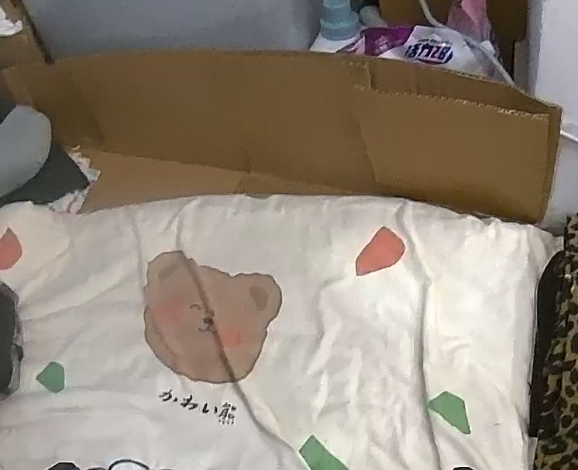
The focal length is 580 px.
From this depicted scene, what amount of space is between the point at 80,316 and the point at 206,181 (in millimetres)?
299

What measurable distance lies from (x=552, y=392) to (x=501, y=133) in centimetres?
29.1

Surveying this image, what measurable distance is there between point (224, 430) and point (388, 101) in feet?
1.399

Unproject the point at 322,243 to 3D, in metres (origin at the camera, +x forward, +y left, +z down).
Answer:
(0.783, -0.045, 0.011)

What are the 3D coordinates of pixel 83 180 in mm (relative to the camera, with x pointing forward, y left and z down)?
(980, 360, -105)

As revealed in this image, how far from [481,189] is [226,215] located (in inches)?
14.27

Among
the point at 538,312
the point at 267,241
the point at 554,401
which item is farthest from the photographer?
the point at 267,241

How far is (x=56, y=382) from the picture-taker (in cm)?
72.6

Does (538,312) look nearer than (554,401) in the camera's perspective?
No

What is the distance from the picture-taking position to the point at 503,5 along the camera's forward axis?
870mm

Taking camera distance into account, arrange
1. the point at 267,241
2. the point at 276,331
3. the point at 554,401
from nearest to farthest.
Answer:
the point at 554,401 → the point at 276,331 → the point at 267,241

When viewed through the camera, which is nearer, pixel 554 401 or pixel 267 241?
pixel 554 401

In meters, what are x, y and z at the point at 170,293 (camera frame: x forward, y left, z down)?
(0.777, 0.161, 0.078)

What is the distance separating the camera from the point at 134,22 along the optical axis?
2.727 feet

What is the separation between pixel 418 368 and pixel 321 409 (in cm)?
12.1

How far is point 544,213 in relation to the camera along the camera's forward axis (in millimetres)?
722

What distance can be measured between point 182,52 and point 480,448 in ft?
2.099

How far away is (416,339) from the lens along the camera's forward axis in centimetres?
66.1

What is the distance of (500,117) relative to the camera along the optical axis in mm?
603

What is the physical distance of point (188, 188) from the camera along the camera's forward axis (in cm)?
93.7

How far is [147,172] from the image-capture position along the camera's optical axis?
98.7 cm

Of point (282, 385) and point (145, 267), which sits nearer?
point (282, 385)

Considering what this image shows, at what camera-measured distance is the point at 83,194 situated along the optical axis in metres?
0.970
